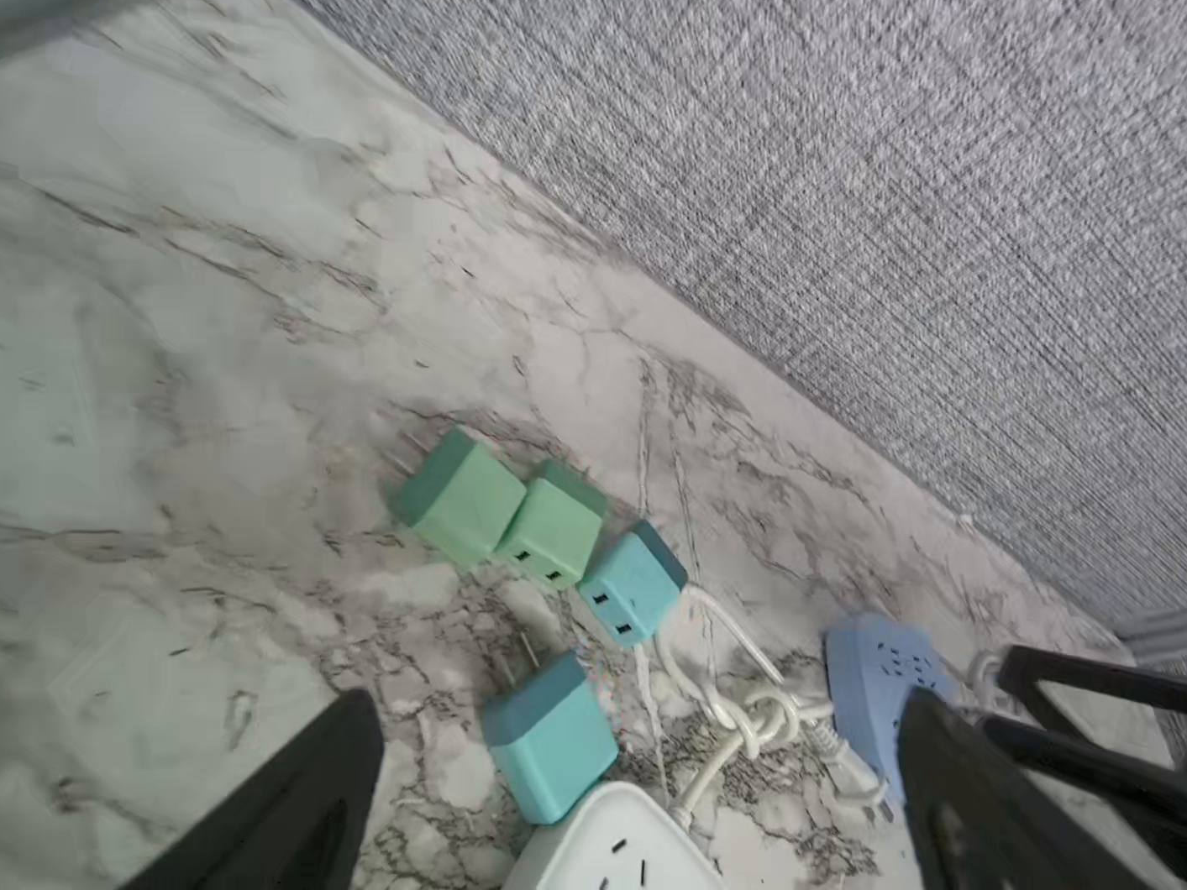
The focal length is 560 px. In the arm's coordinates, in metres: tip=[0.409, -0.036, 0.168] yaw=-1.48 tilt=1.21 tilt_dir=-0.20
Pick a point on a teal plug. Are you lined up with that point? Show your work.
Teal plug: at (545, 727)
Spot straight below the gripper: (363, 782)
Gap right in the image ≈ 0.057 m
Gap up in the image ≈ 0.017 m
Image right, in the arm's axes = (cos(yaw), sin(yaw)) = (cos(-1.48), sin(-1.48)) = (0.091, -0.996)
Image up, in the arm's axes = (-sin(yaw), cos(yaw)) = (0.996, 0.091)
Move = gap right × image right + gap up × image up = 0.057 × (0.091, -0.996) + 0.017 × (0.996, 0.091) = (0.022, -0.055) m
New position = tip + move = (0.409, -0.036) + (0.022, -0.055) = (0.431, -0.091) m
Length of the move = √(0.022² + (-0.055)²) = 0.059 m
Lined up (within 0.02 m)? 0.059 ≥ 0.02, so no
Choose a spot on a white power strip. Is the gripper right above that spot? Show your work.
White power strip: at (618, 845)
Spot straight below the gripper: (363, 782)
Gap right in the image ≈ 0.088 m
Gap up in the image ≈ -0.017 m
Image right, in the arm's axes = (cos(yaw), sin(yaw)) = (cos(-1.48), sin(-1.48)) = (0.091, -0.996)
Image up, in the arm's axes = (-sin(yaw), cos(yaw)) = (0.996, 0.091)
Move = gap right × image right + gap up × image up = 0.088 × (0.091, -0.996) + (-0.017) × (0.996, 0.091) = (-0.009, -0.089) m
New position = tip + move = (0.409, -0.036) + (-0.009, -0.089) = (0.400, -0.125) m
Length of the move = √((-0.009)² + (-0.089)²) = 0.089 m
Lined up (within 0.02 m)? 0.089 ≥ 0.02, so no
